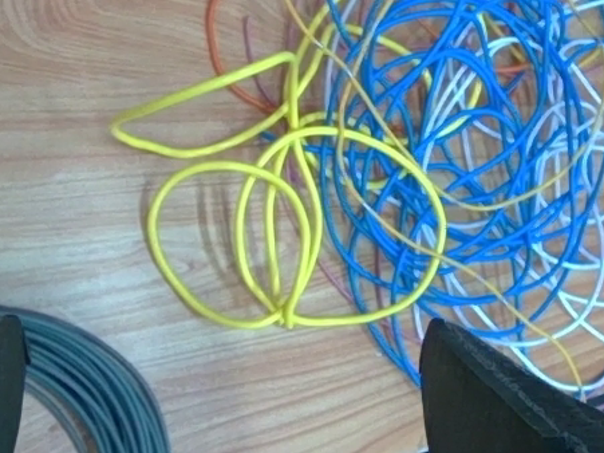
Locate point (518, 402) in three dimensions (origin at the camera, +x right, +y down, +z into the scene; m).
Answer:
(0.025, 0.021, 0.105)

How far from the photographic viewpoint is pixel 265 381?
0.942 feet

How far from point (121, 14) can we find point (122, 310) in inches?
3.68

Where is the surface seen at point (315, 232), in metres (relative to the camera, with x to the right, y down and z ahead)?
(0.003, 0.002, 0.282)

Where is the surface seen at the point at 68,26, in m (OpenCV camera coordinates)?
(-0.072, -0.062, 0.263)

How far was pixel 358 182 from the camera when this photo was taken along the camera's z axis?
0.296 metres

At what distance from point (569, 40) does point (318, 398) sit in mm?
183

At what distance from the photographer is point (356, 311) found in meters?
0.308

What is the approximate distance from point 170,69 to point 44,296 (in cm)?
8.4

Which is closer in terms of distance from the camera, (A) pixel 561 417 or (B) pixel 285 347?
(A) pixel 561 417

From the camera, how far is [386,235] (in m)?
0.300

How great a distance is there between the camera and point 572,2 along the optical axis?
1.191 feet

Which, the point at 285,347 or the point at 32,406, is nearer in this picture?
the point at 32,406

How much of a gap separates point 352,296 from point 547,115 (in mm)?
111

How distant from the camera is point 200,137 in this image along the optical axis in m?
0.283

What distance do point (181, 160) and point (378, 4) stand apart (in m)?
0.088

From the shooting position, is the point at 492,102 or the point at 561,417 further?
the point at 492,102

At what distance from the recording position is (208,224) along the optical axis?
0.924 feet

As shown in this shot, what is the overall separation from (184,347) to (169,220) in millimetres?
41

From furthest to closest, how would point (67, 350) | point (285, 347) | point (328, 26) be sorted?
point (328, 26), point (285, 347), point (67, 350)

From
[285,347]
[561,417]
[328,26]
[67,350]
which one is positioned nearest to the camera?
[561,417]

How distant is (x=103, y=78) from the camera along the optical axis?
0.267m

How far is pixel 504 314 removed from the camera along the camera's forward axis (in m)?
0.343
